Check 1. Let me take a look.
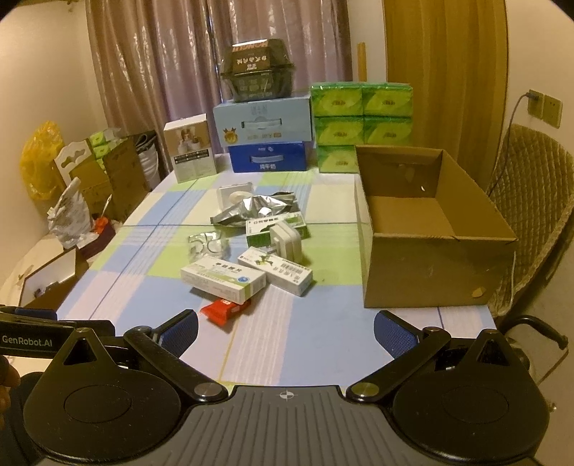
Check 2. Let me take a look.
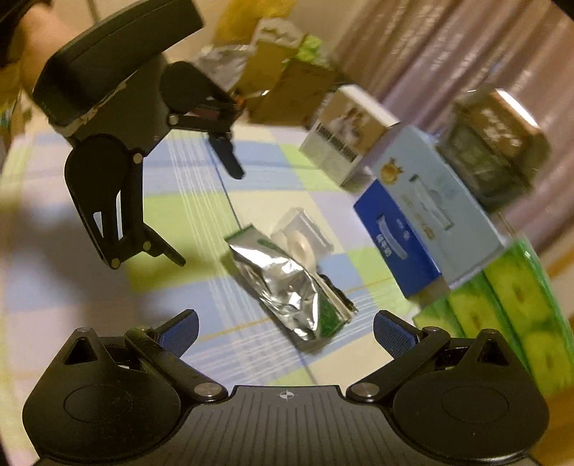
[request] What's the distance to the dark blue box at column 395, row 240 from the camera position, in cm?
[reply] 48cm
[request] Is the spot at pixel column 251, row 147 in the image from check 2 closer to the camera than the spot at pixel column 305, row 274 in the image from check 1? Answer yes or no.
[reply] No
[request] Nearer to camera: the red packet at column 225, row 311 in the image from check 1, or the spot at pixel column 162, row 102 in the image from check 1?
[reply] The red packet at column 225, row 311 in the image from check 1
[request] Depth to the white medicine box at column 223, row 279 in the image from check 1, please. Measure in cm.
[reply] 39cm
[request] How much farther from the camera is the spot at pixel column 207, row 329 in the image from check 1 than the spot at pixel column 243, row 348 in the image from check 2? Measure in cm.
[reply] 8cm
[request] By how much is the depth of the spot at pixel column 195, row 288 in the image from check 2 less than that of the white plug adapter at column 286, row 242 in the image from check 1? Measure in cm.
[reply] 12cm
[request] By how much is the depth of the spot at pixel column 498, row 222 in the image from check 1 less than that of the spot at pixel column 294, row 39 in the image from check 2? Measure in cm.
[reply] 91cm
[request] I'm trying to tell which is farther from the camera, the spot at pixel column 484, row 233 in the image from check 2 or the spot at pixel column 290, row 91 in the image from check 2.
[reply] The spot at pixel column 290, row 91 in the image from check 2
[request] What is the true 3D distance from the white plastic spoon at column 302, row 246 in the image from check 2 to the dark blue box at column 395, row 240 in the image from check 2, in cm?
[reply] 22cm
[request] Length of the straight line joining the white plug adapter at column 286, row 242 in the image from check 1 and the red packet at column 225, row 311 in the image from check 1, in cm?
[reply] 14cm
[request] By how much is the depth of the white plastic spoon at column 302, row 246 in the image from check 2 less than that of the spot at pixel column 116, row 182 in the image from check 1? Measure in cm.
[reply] 85cm
